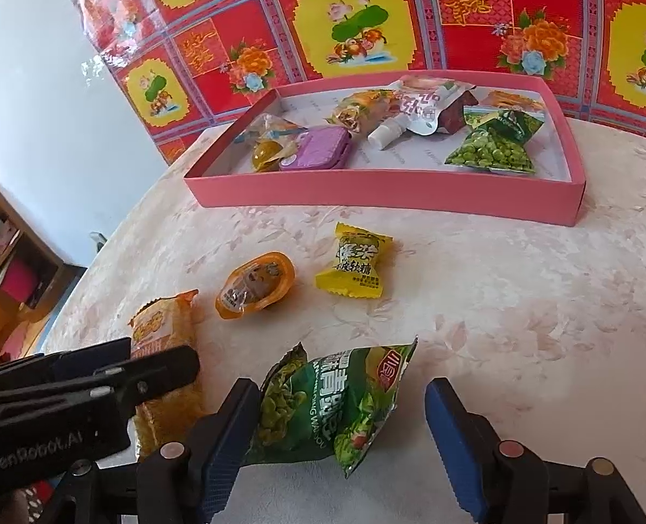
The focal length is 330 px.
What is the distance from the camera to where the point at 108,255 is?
27.8 centimetres

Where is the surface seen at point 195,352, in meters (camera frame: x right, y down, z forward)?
(-0.061, 0.041, 0.144)

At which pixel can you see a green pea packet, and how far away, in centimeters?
(338,406), 10.2 centimeters

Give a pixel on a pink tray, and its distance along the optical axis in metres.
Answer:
(398, 195), 0.190 metres

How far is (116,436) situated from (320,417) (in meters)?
0.07

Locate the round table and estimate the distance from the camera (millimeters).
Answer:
[588, 341], 113 millimeters

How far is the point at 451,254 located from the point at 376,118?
0.14m

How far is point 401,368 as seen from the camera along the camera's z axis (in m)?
0.12

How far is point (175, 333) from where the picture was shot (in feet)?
0.53

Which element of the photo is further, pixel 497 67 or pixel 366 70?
pixel 366 70

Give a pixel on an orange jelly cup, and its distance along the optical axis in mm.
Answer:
(254,284), 170 mm

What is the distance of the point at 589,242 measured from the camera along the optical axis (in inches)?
5.69

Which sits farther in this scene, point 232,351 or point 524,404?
point 232,351

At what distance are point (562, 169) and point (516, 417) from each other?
16.9 centimetres

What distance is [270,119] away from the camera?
28.3 cm

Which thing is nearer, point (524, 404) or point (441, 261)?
point (524, 404)

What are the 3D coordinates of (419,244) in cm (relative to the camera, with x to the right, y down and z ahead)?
(5.3, -1.0, 17.8)

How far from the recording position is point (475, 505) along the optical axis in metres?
0.06

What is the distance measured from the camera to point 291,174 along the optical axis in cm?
20.4

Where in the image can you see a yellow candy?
[357,268]

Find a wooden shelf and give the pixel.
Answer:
(4,255)

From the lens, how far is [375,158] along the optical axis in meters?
0.24
